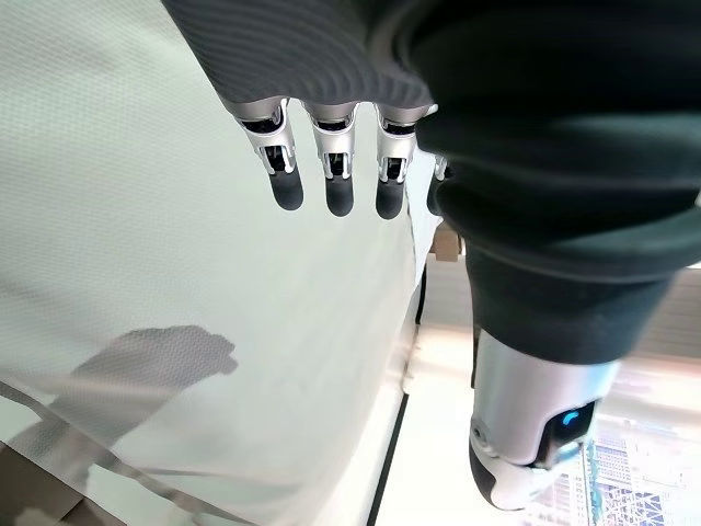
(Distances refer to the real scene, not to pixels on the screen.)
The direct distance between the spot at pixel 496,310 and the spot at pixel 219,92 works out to 9.0 centimeters.
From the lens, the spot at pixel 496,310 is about 6.7 centimeters away.
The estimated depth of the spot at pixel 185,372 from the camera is 30.8 centimeters.
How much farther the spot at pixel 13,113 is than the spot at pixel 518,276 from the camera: 11.2 centimeters.
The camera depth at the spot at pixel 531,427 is 7.1 centimeters.
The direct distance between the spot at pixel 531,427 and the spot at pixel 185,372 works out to 30.7 centimeters.
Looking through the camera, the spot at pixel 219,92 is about 9.3 centimeters away.
